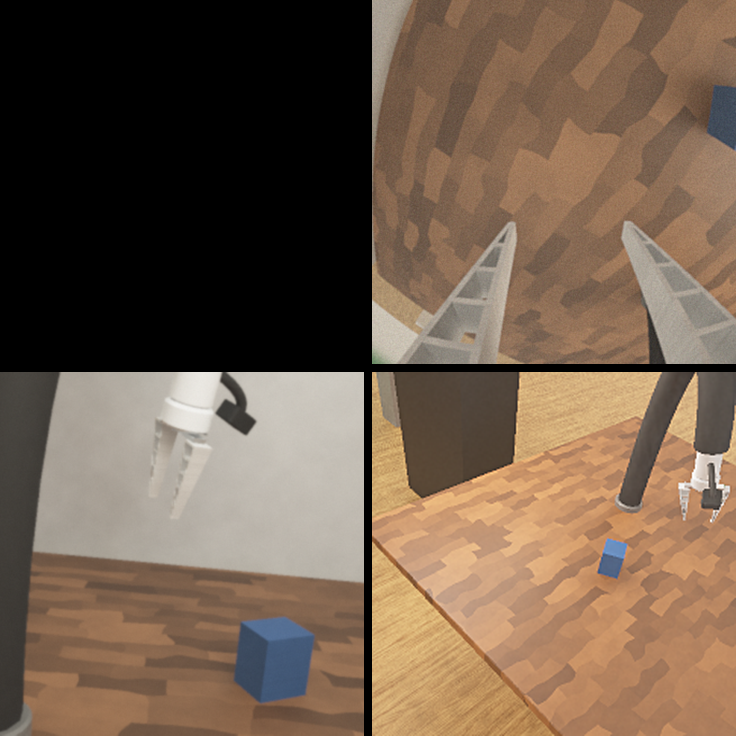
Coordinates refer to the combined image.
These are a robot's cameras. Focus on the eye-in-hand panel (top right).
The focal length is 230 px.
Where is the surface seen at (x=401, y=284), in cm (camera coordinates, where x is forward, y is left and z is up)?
(56.4, 47.4, -31.1)

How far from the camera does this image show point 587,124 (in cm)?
27.4

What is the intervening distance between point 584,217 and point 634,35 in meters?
0.248

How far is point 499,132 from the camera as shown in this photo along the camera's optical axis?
301mm

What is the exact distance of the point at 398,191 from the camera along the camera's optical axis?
0.391 m

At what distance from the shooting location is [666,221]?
0.305 m

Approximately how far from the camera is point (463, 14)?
23.8cm

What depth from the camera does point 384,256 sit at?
0.519 metres

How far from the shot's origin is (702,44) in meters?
0.202

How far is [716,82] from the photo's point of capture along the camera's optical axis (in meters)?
0.216

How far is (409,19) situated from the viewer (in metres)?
0.247

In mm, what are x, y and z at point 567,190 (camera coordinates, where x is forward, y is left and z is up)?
(317, -18, -12)

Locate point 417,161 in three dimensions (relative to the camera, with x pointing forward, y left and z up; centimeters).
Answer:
(34.9, 23.2, 3.7)
